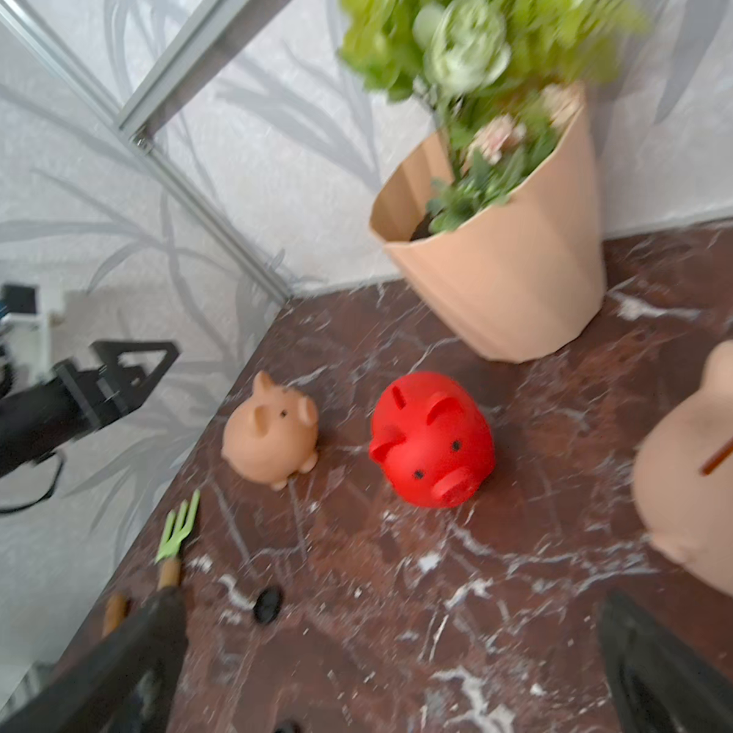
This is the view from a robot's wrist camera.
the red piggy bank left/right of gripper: right
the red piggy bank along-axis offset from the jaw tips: 20.5 cm
